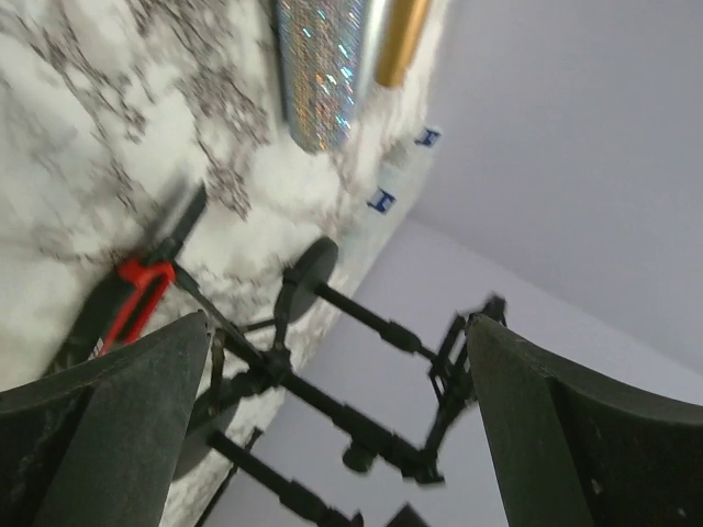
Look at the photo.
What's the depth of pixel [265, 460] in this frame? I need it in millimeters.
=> 789 millimeters
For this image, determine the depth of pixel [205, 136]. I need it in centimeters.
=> 21.5 centimeters
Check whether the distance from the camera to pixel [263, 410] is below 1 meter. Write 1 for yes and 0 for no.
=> 1
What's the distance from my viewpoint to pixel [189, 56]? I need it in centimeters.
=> 17.8 centimeters
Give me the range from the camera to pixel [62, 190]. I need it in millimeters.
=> 158 millimeters
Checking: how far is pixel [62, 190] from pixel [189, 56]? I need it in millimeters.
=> 74 millimeters
